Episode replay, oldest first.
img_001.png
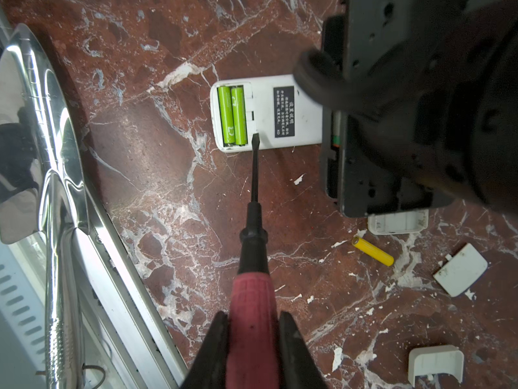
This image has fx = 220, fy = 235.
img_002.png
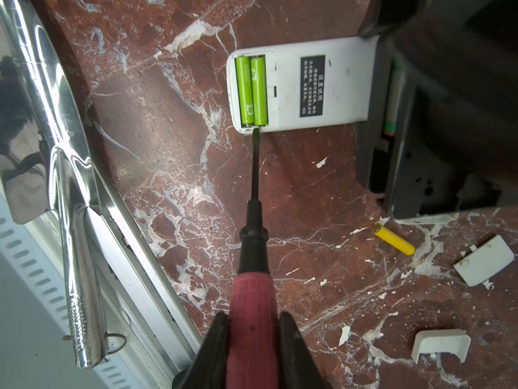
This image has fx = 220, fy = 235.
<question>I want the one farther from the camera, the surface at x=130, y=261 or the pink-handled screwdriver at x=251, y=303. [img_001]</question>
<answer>the surface at x=130, y=261</answer>
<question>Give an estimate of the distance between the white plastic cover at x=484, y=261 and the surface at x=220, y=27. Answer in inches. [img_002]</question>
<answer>12.5 inches</answer>
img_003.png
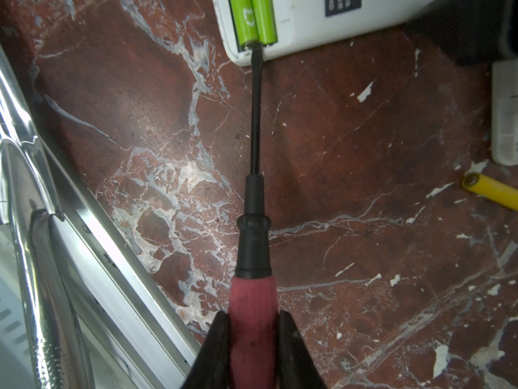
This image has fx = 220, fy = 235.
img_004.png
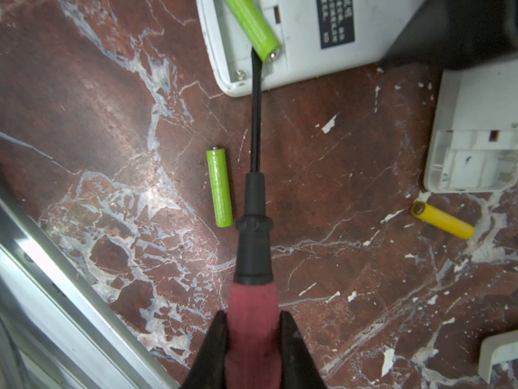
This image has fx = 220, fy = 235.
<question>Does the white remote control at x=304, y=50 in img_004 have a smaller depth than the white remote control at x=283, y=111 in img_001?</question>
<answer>yep</answer>
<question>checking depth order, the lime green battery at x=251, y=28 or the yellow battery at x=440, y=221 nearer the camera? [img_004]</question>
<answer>the lime green battery</answer>
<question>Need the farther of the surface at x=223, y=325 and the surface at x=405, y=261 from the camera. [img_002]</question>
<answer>the surface at x=405, y=261</answer>
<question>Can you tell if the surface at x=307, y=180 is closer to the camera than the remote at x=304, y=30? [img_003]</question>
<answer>nope</answer>
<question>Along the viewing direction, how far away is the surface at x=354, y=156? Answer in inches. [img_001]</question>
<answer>4.3 inches</answer>
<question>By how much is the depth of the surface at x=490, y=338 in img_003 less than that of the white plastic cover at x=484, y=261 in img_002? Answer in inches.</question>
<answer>2.5 inches</answer>
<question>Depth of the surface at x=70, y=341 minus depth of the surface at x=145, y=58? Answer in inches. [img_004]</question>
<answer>1.3 inches</answer>
